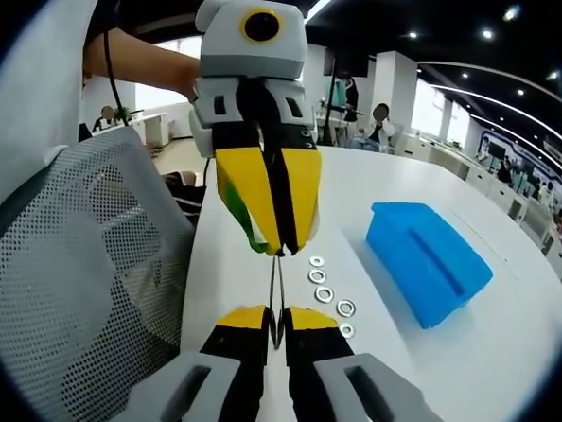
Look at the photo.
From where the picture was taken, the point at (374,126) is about 206.2 centimeters away.
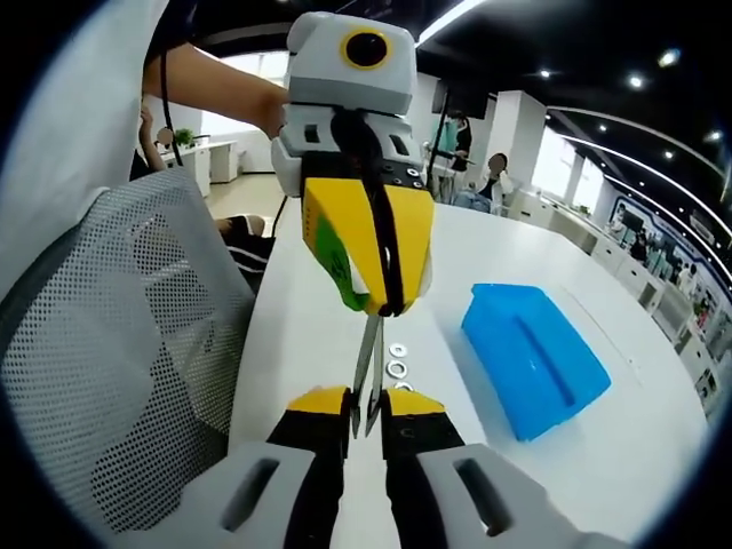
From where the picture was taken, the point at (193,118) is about 281.7 centimeters away.
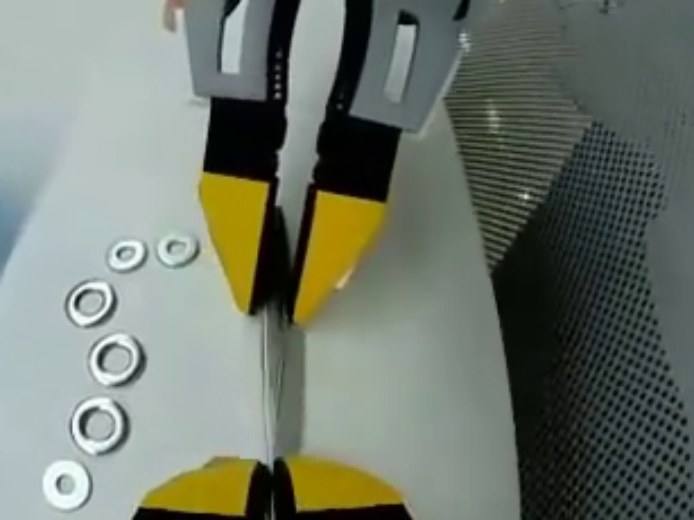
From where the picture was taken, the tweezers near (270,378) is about 14.7 centimeters away.
